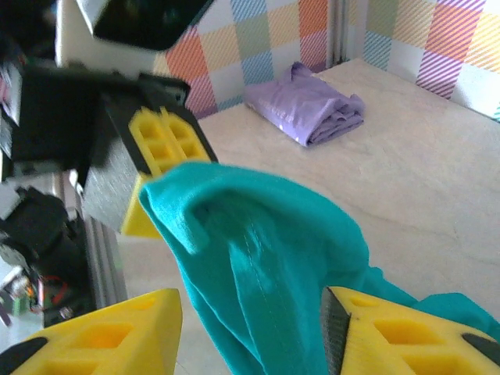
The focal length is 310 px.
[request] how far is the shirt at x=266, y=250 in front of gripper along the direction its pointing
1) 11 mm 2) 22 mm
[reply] 2
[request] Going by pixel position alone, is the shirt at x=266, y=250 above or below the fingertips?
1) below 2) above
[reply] 2
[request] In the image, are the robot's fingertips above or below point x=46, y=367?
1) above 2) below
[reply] 1
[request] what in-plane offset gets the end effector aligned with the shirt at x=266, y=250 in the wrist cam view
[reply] 5 mm right, 3 mm up
